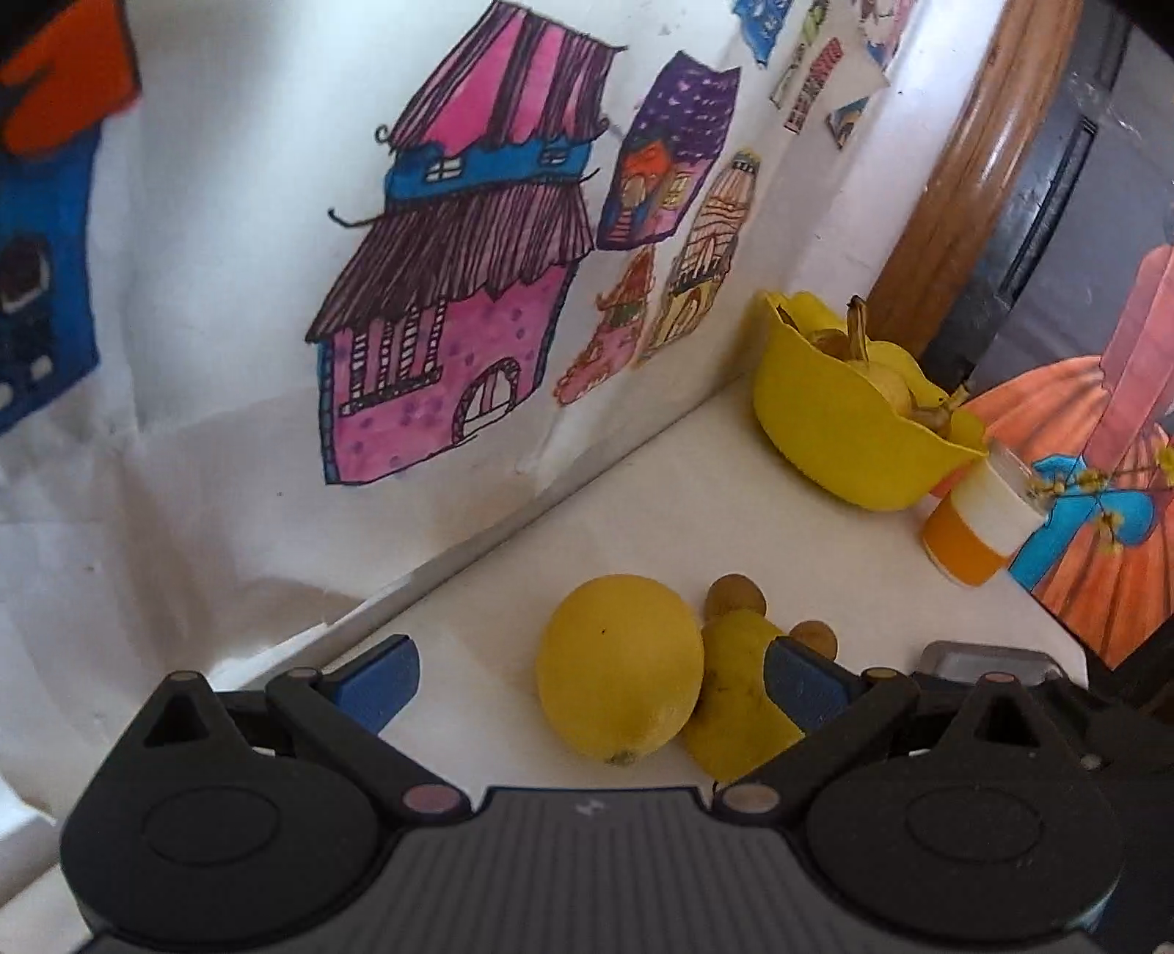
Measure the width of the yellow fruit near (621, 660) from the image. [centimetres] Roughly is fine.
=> 5 centimetres
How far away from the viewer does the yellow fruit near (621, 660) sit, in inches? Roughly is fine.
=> 6 inches
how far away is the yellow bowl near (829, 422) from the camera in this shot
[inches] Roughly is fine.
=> 13 inches
